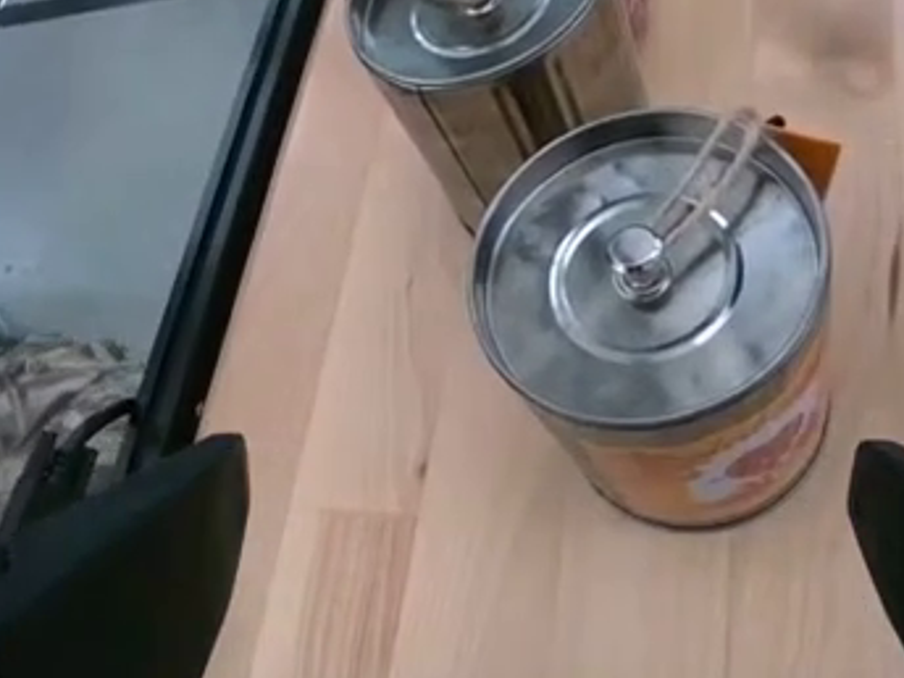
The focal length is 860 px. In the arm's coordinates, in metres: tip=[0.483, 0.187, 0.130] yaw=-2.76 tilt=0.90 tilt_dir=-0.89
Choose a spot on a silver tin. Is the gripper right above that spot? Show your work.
Silver tin: pixel (650, 332)
Going straight down, the gripper lands at: (704, 636)
Error right in the image ≈ 0.005 m (as if seen from straight overhead; perspective puts the point's pixel left of the landing spot)
Error up in the image ≈ 0.045 m
Image right, in the arm's axes = (cos(yaw), sin(yaw)) = (cos(-2.76), sin(-2.76)) = (-0.928, -0.372)
Image up, in the arm's axes = (-sin(yaw), cos(yaw)) = (0.372, -0.928)
Move = error right × image right + error up × image up = 0.005 × (-0.928, -0.372) + 0.045 × (0.372, -0.928) = (0.012, -0.044) m
New position = tip + move = (0.483, 0.187) + (0.012, -0.044) = (0.495, 0.143) m
Length of the move = √(0.012² + (-0.044)²) = 0.046 m
Lined up (within 0.02 m)? 0.046 ≥ 0.02, so no
